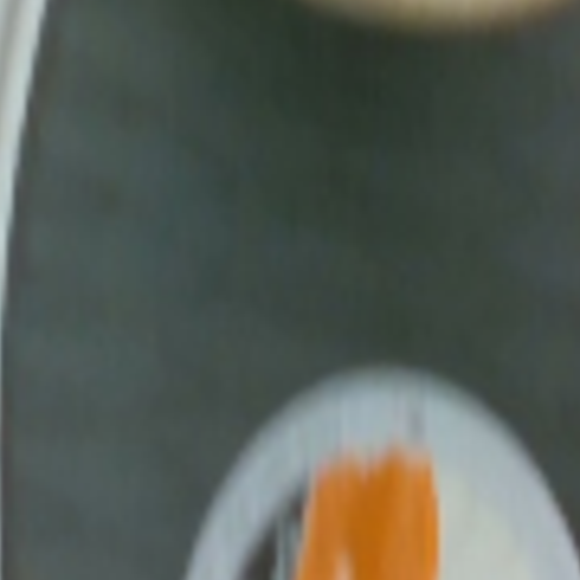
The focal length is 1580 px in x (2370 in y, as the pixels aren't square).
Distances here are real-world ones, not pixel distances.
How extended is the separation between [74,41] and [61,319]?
1.04 inches

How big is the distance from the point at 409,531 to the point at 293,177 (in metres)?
0.05

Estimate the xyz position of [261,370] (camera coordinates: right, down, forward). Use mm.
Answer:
(-4, 8, 229)

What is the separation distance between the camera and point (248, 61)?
0.747 feet

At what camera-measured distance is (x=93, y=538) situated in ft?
0.74

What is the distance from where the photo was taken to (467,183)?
0.23 metres

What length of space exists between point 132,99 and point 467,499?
6.5 centimetres

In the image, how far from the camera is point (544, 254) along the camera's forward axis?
0.765 feet

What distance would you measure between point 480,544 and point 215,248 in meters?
0.06

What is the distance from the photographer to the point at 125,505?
227 millimetres

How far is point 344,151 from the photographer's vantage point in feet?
0.76

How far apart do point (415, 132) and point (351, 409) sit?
1.93 inches

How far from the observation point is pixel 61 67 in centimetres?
22.4

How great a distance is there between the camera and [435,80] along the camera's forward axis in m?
0.23

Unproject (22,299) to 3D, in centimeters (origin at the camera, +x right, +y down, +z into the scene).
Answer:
(-3.8, 0.1, 22.4)

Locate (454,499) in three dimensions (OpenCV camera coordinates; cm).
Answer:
(2.0, 1.7, 19.2)

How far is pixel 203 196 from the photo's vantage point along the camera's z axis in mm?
227

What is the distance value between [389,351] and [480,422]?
0.135 feet
